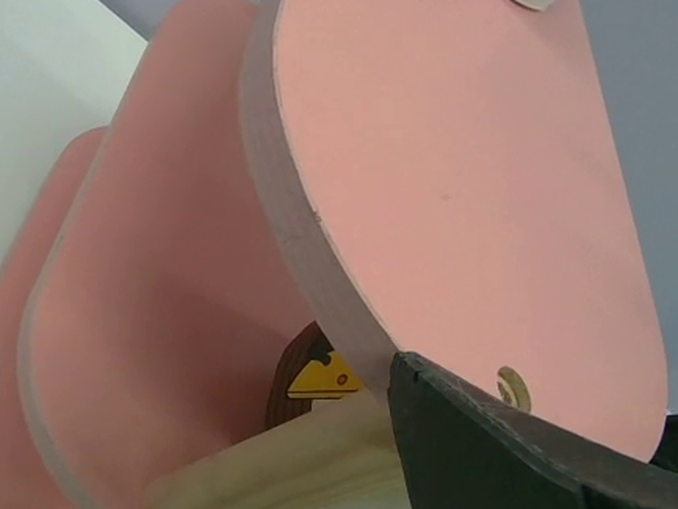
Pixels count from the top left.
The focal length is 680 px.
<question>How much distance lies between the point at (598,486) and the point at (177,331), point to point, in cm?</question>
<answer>26.4</answer>
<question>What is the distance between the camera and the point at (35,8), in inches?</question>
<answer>24.3</answer>
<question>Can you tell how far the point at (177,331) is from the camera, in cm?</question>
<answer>32.1</answer>
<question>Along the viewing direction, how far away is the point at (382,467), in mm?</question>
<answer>190</answer>
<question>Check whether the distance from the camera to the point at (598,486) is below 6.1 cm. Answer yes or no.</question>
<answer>no</answer>
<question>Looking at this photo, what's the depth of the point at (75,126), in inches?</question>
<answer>23.1</answer>
